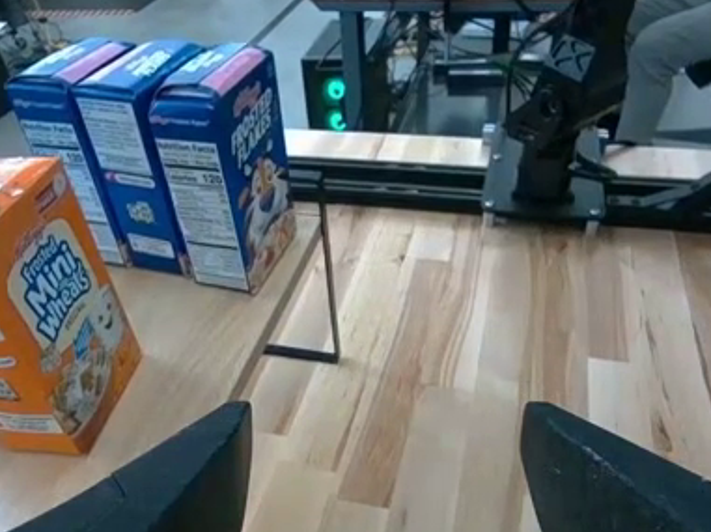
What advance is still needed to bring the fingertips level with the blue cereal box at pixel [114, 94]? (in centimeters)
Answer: Looks like 23.5 cm.
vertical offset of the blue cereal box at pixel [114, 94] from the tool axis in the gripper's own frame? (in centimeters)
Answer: Go 6.2 cm up.
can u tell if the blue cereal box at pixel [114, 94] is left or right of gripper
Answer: Left, judging by the image.
